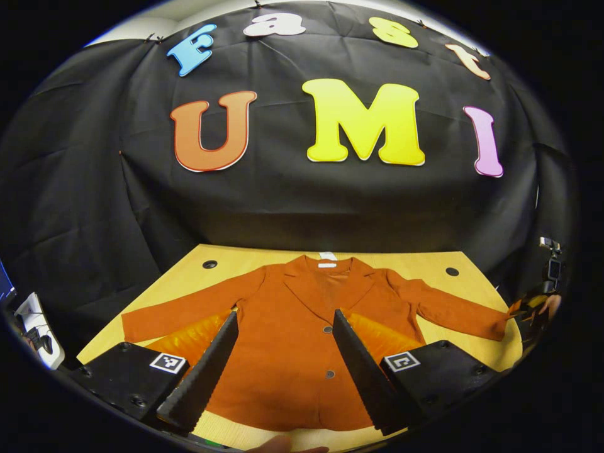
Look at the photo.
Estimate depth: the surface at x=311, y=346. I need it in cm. about 32.2 cm
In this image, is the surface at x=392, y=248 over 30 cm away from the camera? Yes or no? yes
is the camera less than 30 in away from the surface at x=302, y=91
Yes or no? yes
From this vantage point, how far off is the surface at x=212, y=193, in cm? about 59.8 cm
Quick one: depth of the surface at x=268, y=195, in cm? about 58.5 cm
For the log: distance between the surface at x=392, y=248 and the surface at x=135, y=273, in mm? about 1059 mm
